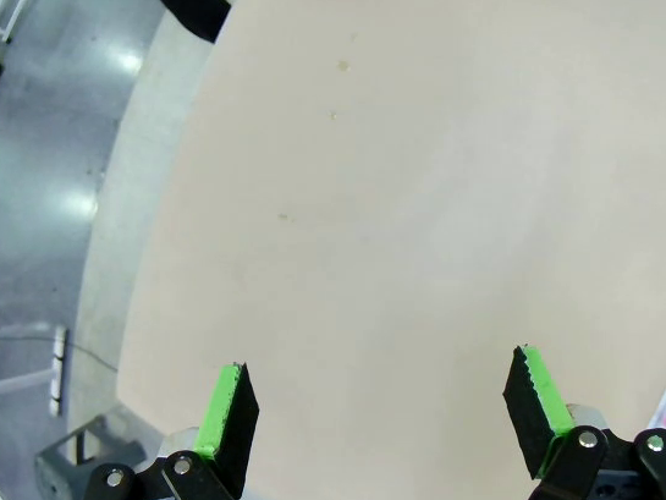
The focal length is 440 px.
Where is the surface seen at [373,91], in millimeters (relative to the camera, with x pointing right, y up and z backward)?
(40, 163, -434)

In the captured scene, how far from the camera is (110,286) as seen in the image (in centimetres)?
171.2

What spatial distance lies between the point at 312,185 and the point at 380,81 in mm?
129

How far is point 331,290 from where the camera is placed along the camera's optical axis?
44.8 cm

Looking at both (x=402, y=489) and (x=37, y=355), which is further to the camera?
(x=37, y=355)

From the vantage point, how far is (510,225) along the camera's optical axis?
39.0 cm

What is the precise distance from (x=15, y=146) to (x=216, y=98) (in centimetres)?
229.0

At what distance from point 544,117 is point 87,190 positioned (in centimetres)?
190.2

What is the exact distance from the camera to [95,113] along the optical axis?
1750 millimetres

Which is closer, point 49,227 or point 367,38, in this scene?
point 367,38

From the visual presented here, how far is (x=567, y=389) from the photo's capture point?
1.210 feet

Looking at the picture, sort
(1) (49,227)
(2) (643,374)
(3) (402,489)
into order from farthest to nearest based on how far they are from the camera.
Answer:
(1) (49,227), (3) (402,489), (2) (643,374)

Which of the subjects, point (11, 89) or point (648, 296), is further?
point (11, 89)

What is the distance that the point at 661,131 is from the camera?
1.100 feet

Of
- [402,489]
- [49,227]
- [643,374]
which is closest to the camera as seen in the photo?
[643,374]

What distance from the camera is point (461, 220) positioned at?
0.405 meters

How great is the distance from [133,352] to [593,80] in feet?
2.064

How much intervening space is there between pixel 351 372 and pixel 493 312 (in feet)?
0.509

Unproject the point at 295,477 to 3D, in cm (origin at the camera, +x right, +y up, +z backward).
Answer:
(-4.6, -26.2, -46.6)

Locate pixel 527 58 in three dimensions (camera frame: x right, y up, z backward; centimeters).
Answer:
(18.9, 19.1, -38.0)

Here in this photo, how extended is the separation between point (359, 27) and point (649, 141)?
32.1 centimetres

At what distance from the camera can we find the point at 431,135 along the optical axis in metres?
0.414

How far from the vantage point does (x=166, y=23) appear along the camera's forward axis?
162.1 cm
